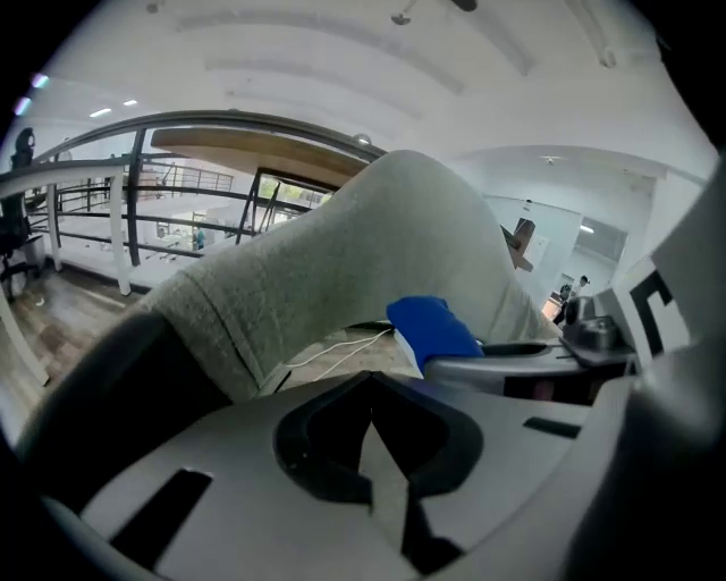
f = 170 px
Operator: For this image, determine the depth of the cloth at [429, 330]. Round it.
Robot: Approx. 13 centimeters
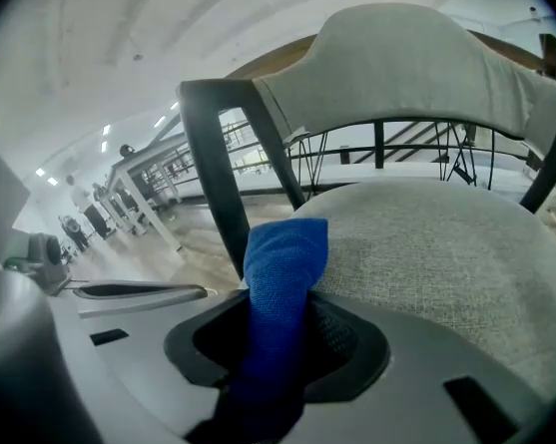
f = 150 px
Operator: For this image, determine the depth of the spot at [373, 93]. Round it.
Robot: Approx. 20 centimeters
